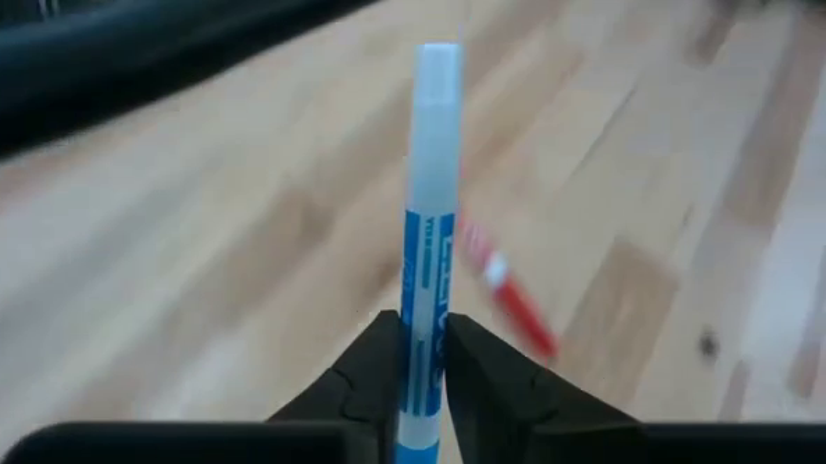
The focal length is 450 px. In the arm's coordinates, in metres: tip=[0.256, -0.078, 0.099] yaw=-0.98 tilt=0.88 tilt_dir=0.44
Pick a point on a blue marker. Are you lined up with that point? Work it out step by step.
Blue marker: pixel (425, 225)
Where the gripper would land if lowered vertically: (425, 333)
Error right in the picture ≈ -0.007 m
Error up in the picture ≈ 0.012 m
Picture right, in the arm's axes = (cos(yaw), sin(yaw)) = (cos(-0.98), sin(-0.98)) = (0.557, -0.830)
Picture up, in the arm's axes = (-sin(yaw), cos(yaw)) = (0.830, 0.557)
Move = error right · picture right + error up · picture up = -0.007 · (0.557, -0.830) + 0.012 · (0.830, 0.557) = (0.006, 0.012) m
Target = tip + move = (0.256, -0.078) + (0.006, 0.012) = (0.262, -0.066) m
Length of the move = √(0.006² + 0.012²) = 0.013 m
Lined up (within 0.02 m)? 0.013 < 0.02, so yes
